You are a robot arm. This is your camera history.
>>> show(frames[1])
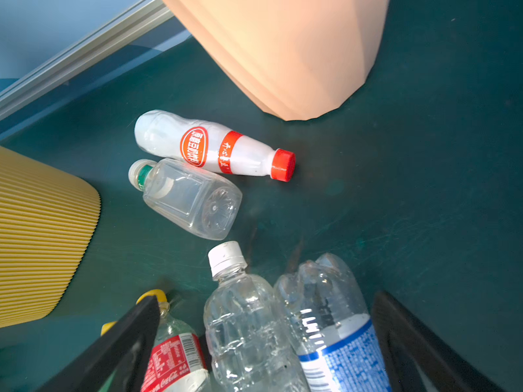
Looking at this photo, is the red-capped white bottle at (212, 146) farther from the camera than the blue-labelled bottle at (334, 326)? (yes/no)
Yes
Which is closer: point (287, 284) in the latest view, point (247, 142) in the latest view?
Point (287, 284) in the latest view
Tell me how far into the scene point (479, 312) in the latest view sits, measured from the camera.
16.2 cm
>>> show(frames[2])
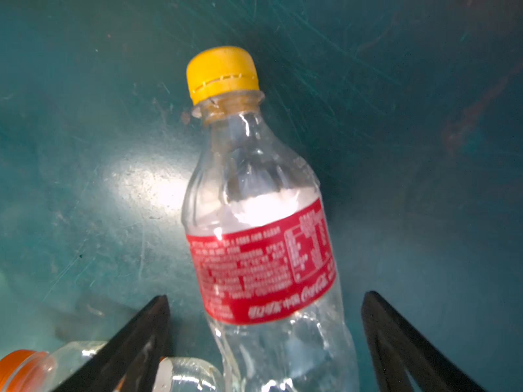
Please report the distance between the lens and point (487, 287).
12.8 cm
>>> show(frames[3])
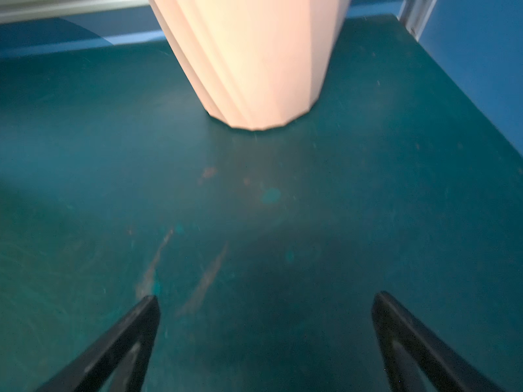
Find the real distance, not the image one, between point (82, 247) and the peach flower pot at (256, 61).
20.8 cm
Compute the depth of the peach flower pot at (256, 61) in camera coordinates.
16.6 cm
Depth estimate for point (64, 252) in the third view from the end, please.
31.1 cm
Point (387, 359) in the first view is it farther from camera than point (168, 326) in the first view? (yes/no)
No
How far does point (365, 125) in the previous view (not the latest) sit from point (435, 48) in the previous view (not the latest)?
4.0 cm
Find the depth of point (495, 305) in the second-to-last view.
13.1 cm
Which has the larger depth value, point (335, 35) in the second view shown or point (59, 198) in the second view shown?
Point (59, 198) in the second view shown
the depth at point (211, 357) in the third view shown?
15.0 cm
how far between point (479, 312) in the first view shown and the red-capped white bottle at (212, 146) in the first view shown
25.1 cm
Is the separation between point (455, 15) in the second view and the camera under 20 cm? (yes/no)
Yes
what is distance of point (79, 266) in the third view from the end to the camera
33.5 cm
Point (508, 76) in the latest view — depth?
24.7 cm
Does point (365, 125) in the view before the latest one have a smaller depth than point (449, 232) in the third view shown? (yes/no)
Yes
